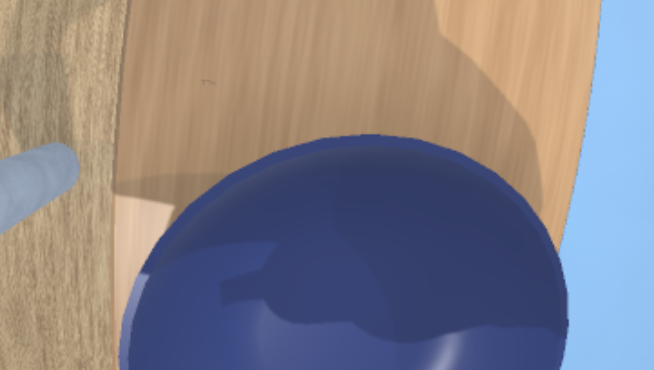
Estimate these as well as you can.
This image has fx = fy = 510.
Question: How long would a straight line from point (596, 140) to the bowl at (341, 318) be? (Unit: centimeters) Roughly is fine. Don't use digits.
Answer: twelve centimetres

Question: Relative to the camera, is point (48, 15) farther off than point (129, 267)? Reply YES or NO.
Answer: YES

Question: Along the viewing direction, how far away is point (2, 202)? (Unit: centimeters) Roughly is fine. Don't use digits.
Answer: fifty centimetres

